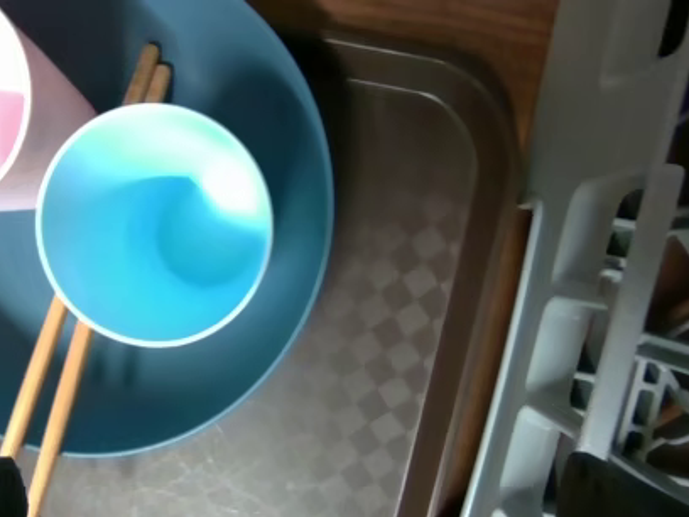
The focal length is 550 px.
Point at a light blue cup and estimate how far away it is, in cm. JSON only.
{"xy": [154, 213], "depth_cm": 24.9}
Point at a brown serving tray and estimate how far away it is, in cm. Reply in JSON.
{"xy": [271, 514], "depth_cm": 26.7}
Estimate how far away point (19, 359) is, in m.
0.259
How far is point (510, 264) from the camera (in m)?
0.240
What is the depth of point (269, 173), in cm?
24.1
